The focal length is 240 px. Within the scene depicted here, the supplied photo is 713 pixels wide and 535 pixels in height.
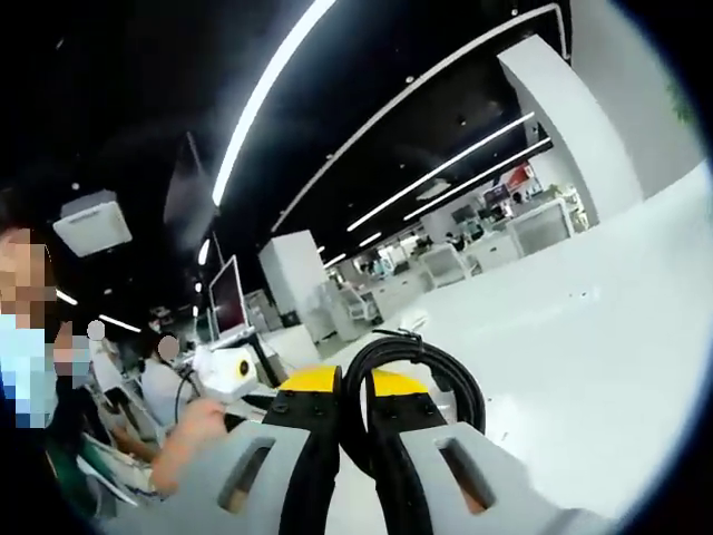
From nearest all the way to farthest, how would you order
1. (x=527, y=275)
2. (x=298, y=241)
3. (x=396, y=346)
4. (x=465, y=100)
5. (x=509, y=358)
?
(x=396, y=346), (x=509, y=358), (x=527, y=275), (x=465, y=100), (x=298, y=241)

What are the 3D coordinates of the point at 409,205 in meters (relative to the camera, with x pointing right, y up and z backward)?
(1.242, 1.375, -5.154)

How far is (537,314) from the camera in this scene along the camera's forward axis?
1.092 ft

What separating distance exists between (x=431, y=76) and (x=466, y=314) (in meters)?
2.707

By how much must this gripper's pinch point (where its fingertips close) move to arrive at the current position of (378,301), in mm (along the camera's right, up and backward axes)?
(308, -437, -3076)

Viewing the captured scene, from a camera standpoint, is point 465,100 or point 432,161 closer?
point 465,100

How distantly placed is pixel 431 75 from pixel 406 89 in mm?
366

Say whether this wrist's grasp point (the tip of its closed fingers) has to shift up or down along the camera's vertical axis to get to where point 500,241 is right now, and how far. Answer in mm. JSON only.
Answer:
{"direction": "up", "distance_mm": 289}

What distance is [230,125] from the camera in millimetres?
1777

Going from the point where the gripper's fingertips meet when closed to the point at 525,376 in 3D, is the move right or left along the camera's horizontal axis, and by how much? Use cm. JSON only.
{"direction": "right", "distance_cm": 20.4}

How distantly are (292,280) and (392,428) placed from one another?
4754 millimetres

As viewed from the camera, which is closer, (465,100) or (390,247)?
(465,100)

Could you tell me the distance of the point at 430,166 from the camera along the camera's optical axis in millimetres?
4219

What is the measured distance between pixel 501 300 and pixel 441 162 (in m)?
4.430

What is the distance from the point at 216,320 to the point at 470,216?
17.178ft

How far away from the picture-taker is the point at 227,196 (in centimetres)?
306.2

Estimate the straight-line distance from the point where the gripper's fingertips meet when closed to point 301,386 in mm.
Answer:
52

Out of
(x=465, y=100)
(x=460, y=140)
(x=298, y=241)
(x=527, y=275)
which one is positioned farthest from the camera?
(x=298, y=241)

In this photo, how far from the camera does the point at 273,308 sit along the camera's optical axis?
5246 mm

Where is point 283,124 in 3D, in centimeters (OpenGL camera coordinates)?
(-79.7, 157.9, -219.2)

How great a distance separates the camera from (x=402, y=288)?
286.5cm

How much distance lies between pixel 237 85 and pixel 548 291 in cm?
238.6

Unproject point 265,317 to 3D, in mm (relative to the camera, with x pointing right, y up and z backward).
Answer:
(-2084, -1198, -5120)

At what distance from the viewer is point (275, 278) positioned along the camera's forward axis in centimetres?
487.9

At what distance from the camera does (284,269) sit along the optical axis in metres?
4.634

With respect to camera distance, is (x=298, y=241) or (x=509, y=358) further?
(x=298, y=241)

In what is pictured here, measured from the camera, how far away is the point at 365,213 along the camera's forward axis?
17.355 feet
